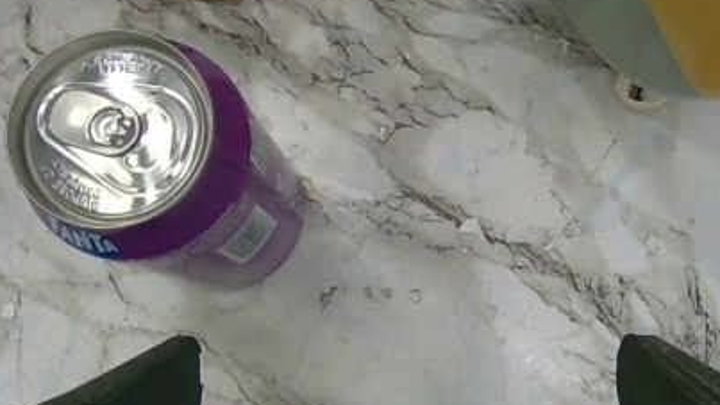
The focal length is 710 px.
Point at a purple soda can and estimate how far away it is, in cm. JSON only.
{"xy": [142, 156], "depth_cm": 18.2}
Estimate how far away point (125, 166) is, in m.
0.18
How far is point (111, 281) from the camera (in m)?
0.29
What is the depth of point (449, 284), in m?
0.29
